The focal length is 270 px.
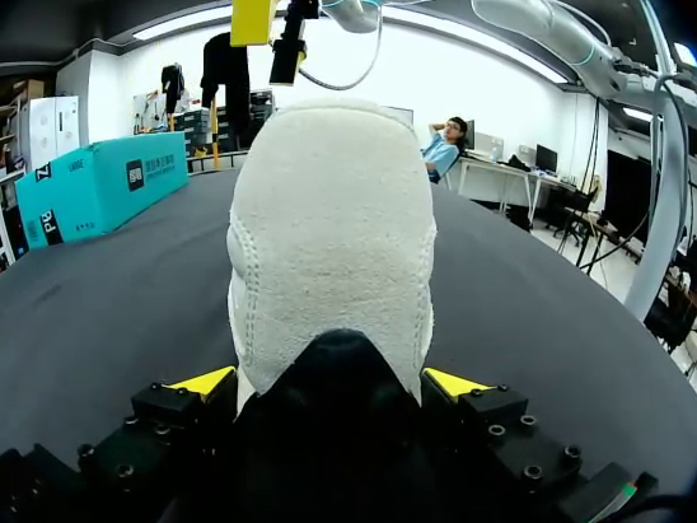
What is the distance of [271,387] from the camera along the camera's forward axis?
0.080 m

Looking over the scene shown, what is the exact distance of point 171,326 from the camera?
0.491 ft

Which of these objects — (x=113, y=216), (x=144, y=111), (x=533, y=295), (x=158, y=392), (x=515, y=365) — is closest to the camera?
(x=158, y=392)

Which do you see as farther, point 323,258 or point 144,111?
point 144,111

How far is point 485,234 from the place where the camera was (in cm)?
34.1

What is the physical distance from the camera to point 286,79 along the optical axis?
0.599 ft

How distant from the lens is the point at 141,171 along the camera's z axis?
1.285 feet

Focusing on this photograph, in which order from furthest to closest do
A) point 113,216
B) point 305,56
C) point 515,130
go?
1. point 515,130
2. point 113,216
3. point 305,56

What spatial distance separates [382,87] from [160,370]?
341.0cm

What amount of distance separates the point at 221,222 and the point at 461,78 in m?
3.812

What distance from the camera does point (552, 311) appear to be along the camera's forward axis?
7.28 inches

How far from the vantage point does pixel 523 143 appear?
3267mm

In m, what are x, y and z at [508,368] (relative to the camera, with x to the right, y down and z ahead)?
(0.098, 0.063, 0.133)

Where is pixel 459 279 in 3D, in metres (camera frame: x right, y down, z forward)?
(0.100, 0.015, 0.227)

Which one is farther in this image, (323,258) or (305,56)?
(305,56)

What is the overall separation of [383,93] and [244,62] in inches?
67.57

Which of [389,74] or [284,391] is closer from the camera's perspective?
[284,391]

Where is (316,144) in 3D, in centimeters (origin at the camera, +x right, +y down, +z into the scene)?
(-0.9, -3.5, 7.5)

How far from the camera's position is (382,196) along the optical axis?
79mm

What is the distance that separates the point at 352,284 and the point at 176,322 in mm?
144

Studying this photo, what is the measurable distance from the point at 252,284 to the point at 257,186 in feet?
0.098

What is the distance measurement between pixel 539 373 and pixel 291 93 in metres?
3.237

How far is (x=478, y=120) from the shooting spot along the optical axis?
305.1cm
